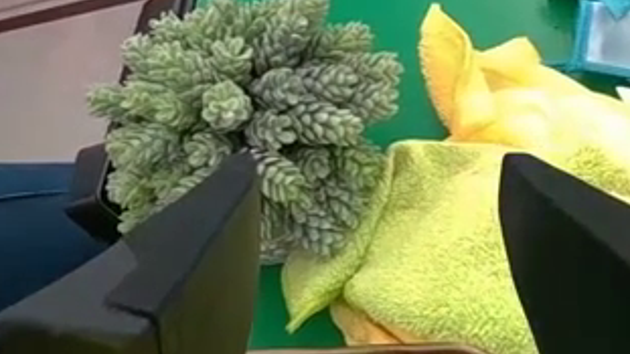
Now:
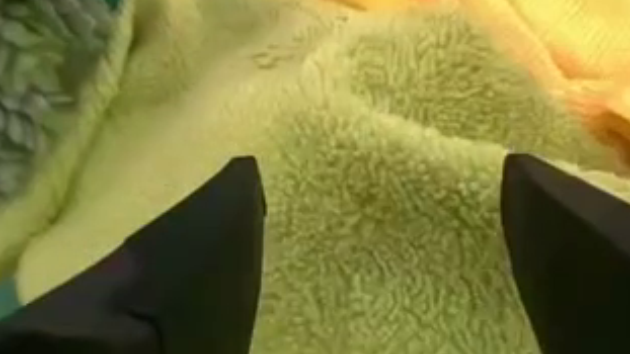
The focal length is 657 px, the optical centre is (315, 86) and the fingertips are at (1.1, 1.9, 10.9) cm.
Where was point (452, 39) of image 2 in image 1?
[582, 151]
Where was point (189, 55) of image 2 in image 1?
[425, 179]
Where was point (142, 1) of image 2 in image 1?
[398, 150]
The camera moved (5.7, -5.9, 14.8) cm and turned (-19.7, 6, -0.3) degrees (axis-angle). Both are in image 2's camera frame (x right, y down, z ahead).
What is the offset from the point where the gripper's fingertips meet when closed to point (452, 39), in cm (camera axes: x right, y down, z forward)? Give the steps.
In image 1: (582, 151)
Lens distortion: small
With the camera's turn undone = (582, 151) rotated by (19.7, -6, 0.3) degrees = (510, -76)
Parallax in y = -76 − 39 = -115 px
Pixels from centre = -76 − 86 = -162 px
Depth = (focal length × move down − pixels from centre × move ahead) ÷ parallax = (657 × (-5.9) − (-162) × 14.8) ÷ (-115) = (-3876.3 − (-2397.6)) ÷ (-115) = -1478.7 ÷ (-115) = 12.9 cm
Right of the camera = (x − centre x) × depth ÷ focal length = (452 − 315) × 12.9 ÷ 657 = 2.7 cm
Down from the camera = (y − centre y) × depth ÷ focal length = (39 − 86) × 12.9 ÷ 657 = -0.9 cm
From the fingertips = (right, down, depth) − fingertips = (2.7, -0.9, 12.9) − (1.1, 1.9, 10.9) = (1.6, -2.8, 2.0) cm
Between the fingers? no
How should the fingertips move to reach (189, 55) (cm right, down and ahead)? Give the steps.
In image 1: (425, 179)
Lens distortion: small
With the camera's turn undone = (425, 179) rotated by (19.7, -6, 0.3) degrees = (355, -49)
Parallax in x = 355 − 189 = 166 px
Pixels from centre = 355 − 315 = 40 px
Depth = (focal length × move right − pixels from centre × move ahead) ÷ parallax = (657 × 5.7 − 40 × 14.8) ÷ 166 = (3744.9 − 592) ÷ 166 = 3152.9 ÷ 166 = 19.0 cm
Right of the camera = (x − centre x) × depth ÷ focal length = (189 − 315) × 19.0 ÷ 657 = -3.6 cm
Down from the camera = (y − centre y) × depth ÷ focal length = (55 − 86) × 19.0 ÷ 657 = -0.9 cm
From the fingertips = (right, down, depth) − fingertips = (-3.6, -0.9, 19.0) − (1.1, 1.9, 10.9) = (-4.7, -2.8, 8.1) cm
Between the fingers? no
